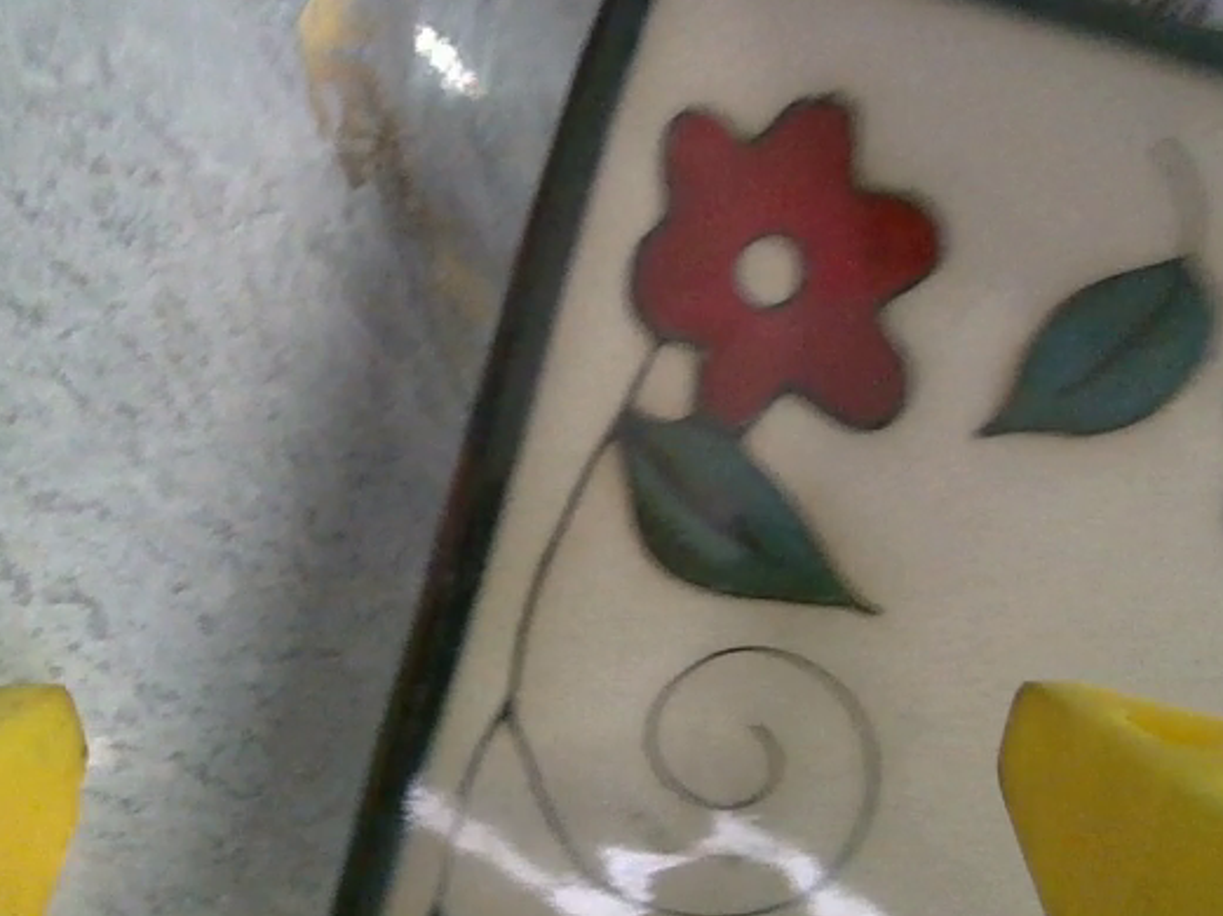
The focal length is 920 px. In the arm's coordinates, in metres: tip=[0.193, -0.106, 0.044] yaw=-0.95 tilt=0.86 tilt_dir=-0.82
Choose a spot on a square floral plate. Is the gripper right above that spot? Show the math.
Square floral plate: at (893, 529)
Where the gripper would land: (298, 590)
Error right in the image ≈ 0.049 m
Error up in the image ≈ 0.008 m
Image right, in the arm's axes = (cos(yaw), sin(yaw)) = (cos(-0.95), sin(-0.95)) = (0.582, -0.813)
Image up, in the arm's axes = (-sin(yaw), cos(yaw)) = (0.813, 0.582)
Move = error right * image right + error up * image up = 0.049 * (0.582, -0.813) + 0.008 * (0.813, 0.582) = (0.035, -0.035) m
Goal = tip + move = (0.193, -0.106) + (0.035, -0.035) = (0.228, -0.141) m
Length of the move = sqrt(0.035^2 + (-0.035)^2) = 0.049 m
Lined up (within 0.02 m)? 0.049 >= 0.02, so no
